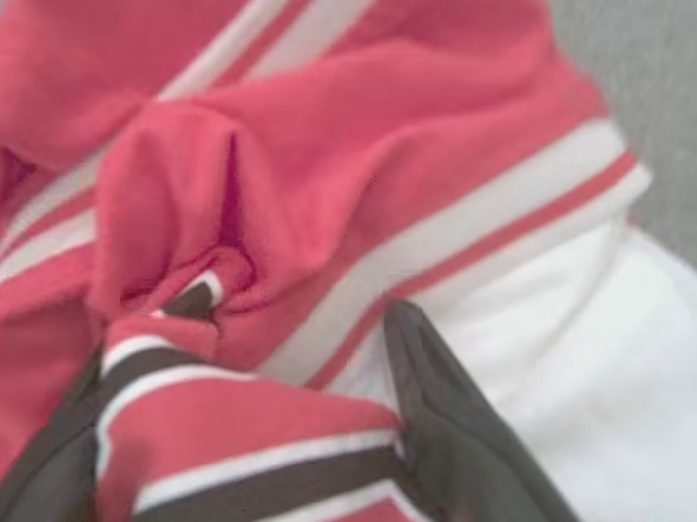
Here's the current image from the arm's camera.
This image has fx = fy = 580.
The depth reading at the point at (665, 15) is 8 in.
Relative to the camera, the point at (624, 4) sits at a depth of 9 in.
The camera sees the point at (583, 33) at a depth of 8 in.
